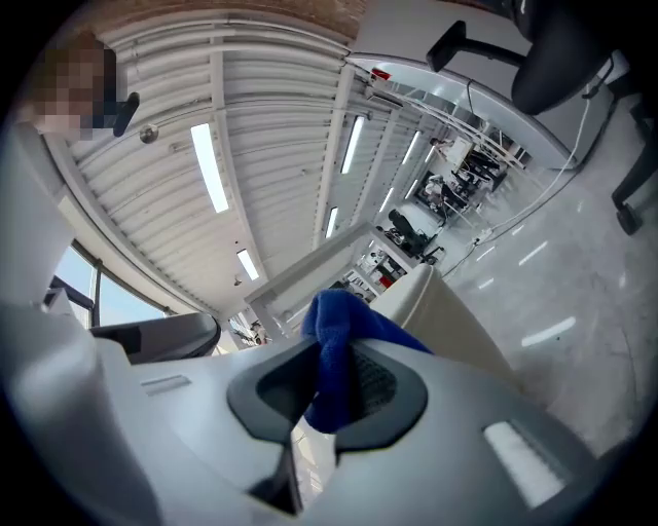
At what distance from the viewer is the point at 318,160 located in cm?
282.8

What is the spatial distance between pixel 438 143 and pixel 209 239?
4.546 m

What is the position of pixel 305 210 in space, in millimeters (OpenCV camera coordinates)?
(-668, -1191, 3735)

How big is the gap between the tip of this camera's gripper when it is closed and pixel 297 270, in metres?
0.612

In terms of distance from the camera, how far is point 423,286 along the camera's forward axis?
0.208 metres

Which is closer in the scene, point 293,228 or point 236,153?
point 236,153

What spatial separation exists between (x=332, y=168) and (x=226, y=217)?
2257 millimetres

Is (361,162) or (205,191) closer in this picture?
(205,191)

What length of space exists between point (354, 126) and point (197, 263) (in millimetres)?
3831

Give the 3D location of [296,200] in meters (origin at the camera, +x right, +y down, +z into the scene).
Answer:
(-0.801, -1.268, 3.281)

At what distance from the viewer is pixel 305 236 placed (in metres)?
4.652

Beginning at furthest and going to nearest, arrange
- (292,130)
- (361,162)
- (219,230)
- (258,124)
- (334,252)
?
1. (361,162)
2. (219,230)
3. (292,130)
4. (258,124)
5. (334,252)

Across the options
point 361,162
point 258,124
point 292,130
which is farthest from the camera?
point 361,162

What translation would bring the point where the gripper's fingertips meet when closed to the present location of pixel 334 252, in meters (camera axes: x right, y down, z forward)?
(0.016, -0.082, 0.669)

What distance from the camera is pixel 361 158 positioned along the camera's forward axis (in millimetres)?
3575

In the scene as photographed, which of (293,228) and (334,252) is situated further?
(293,228)

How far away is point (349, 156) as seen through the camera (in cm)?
272.5

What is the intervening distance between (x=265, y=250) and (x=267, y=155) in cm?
228.8

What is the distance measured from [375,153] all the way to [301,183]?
2.398 meters

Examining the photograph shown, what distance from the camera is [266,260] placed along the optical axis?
4.085m

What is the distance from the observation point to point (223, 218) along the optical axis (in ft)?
7.513

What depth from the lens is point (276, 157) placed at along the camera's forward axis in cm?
219.2

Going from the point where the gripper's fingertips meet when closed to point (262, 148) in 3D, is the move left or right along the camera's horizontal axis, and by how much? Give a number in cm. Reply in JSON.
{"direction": "left", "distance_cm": 103.8}

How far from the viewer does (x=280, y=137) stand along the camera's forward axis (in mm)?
1958

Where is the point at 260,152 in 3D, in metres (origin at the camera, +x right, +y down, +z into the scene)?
(-1.083, -1.585, 1.949)

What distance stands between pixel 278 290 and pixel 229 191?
226.8cm

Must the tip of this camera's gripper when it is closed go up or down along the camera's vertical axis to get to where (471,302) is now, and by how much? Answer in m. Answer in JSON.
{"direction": "down", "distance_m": 0.179}
